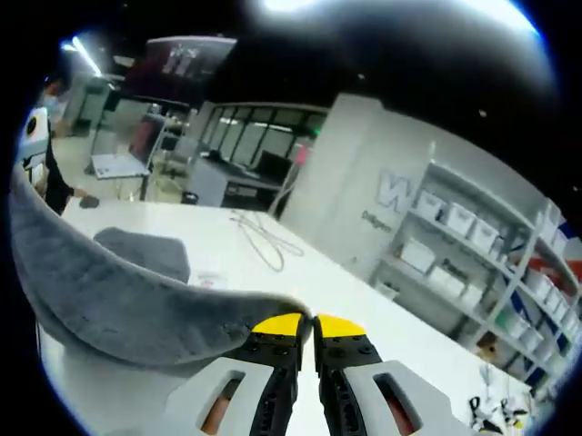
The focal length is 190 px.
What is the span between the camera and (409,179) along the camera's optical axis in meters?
2.241

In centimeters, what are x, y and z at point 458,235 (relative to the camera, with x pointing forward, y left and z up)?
(138.6, -146.7, -8.6)

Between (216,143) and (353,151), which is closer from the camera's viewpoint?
(353,151)

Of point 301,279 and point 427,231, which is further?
point 427,231

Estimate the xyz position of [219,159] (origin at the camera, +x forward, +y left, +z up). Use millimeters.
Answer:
(2725, 1311, 1062)

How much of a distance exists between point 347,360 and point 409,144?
2865 mm

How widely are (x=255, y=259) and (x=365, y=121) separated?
2574mm

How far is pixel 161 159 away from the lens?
3126 mm

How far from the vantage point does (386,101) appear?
7.194ft

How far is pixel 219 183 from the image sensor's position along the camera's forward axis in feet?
7.596

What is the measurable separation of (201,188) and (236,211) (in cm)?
189.5

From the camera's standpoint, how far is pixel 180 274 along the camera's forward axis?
421 millimetres

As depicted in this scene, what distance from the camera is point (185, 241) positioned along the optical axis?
1.887 ft

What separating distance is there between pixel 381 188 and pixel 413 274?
1259 millimetres

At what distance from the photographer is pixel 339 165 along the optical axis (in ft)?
8.543

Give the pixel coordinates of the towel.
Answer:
(118, 304)

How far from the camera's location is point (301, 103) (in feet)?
12.315

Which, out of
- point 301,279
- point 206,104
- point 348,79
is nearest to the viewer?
point 301,279
